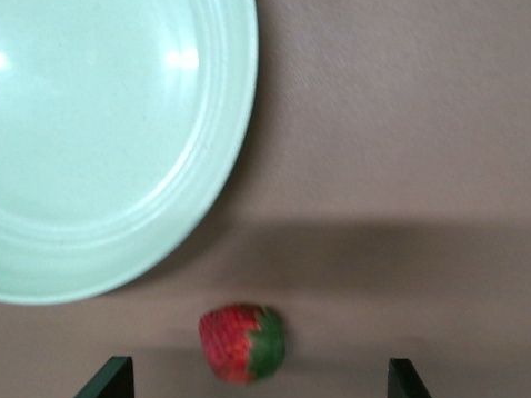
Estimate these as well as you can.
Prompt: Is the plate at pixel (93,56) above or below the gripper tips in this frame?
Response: The plate at pixel (93,56) appears above the gripper tips in the frame.

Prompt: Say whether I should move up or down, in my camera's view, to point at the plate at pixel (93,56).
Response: Up from the camera's view.

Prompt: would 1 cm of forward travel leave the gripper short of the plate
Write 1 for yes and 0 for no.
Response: 1

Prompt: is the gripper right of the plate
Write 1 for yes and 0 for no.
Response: 1

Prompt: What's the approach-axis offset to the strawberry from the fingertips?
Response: About 0.6 cm along the axis.

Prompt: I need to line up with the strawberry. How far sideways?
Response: Maybe 0.8 cm left.

